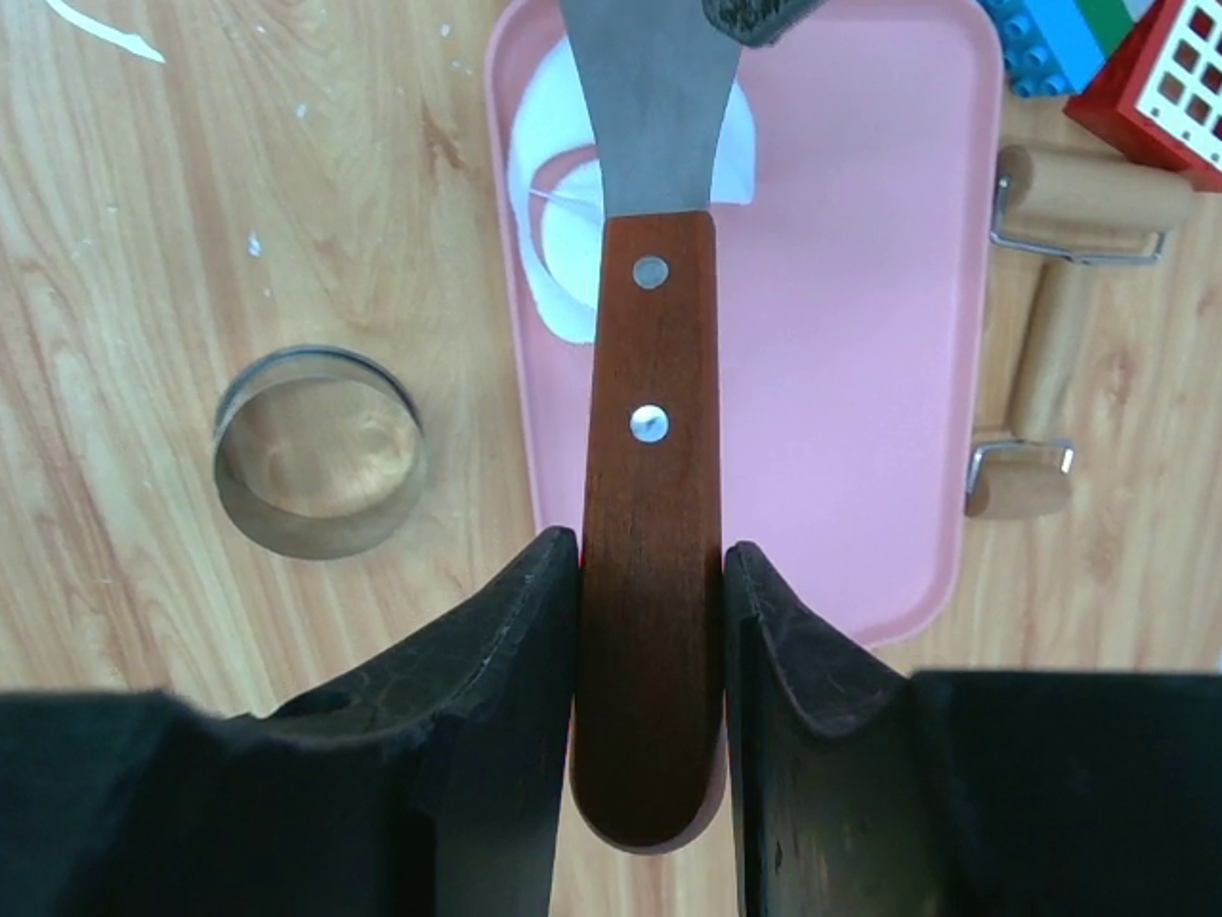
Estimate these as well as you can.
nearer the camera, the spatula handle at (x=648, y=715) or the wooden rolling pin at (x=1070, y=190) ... The spatula handle.
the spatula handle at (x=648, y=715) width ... 2.4 centimetres.
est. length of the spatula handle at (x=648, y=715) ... 11.1 centimetres.
